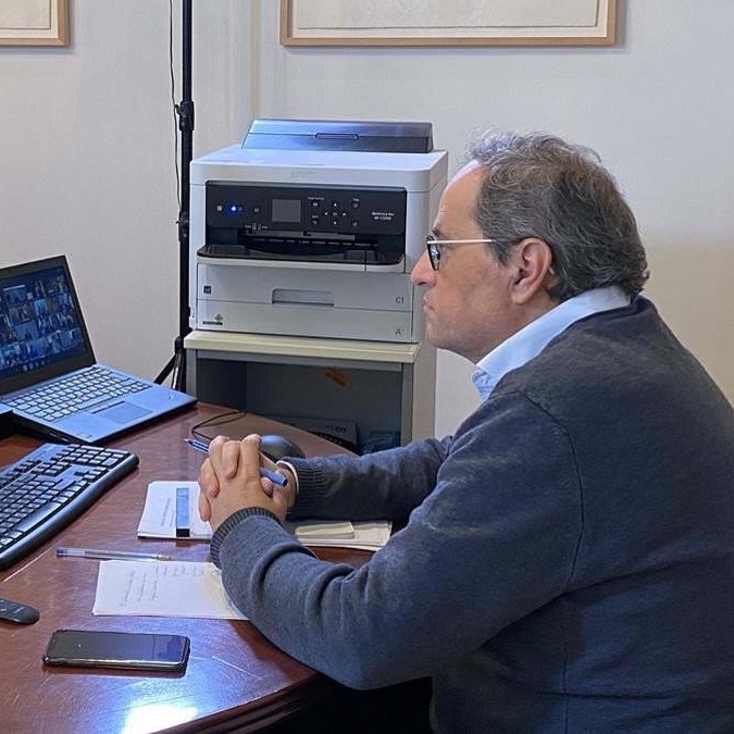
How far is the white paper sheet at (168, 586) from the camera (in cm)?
157.2
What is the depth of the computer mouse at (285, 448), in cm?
190.6
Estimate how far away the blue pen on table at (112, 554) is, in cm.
168.2
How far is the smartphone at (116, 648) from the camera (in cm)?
140.7
